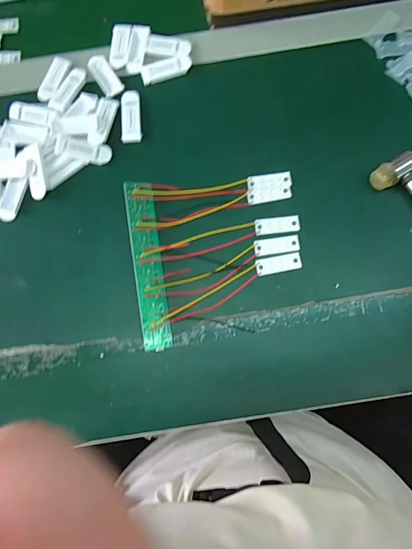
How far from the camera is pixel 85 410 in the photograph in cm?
36.5

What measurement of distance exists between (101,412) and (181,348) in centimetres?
10.0

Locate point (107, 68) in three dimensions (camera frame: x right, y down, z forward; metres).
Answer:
(-0.115, -0.239, 0.430)

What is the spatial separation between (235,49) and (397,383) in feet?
1.353

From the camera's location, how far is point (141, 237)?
382 mm

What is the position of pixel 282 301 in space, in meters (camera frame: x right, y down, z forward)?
(0.079, 0.028, 0.380)

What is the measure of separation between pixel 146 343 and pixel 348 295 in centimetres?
21.0

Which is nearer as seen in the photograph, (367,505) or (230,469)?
(367,505)

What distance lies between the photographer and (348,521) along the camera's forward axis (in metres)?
0.270

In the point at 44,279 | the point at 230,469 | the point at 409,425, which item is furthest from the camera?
the point at 409,425

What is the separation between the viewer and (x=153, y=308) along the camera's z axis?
37.1cm

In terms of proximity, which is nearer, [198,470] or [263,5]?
[198,470]

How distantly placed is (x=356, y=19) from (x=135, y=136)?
0.299 meters

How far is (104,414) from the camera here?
364 millimetres

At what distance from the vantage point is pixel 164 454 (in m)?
0.416

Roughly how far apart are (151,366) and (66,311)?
0.107 meters

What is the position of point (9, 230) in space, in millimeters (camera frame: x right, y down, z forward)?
(-213, -48, 401)

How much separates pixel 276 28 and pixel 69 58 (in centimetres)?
25.0

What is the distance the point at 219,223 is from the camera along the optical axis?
399 mm

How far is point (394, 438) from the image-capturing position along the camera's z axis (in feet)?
1.537

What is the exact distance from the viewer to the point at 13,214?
1.323 ft

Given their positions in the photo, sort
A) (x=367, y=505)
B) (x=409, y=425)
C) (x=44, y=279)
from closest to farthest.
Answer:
(x=367, y=505) < (x=44, y=279) < (x=409, y=425)
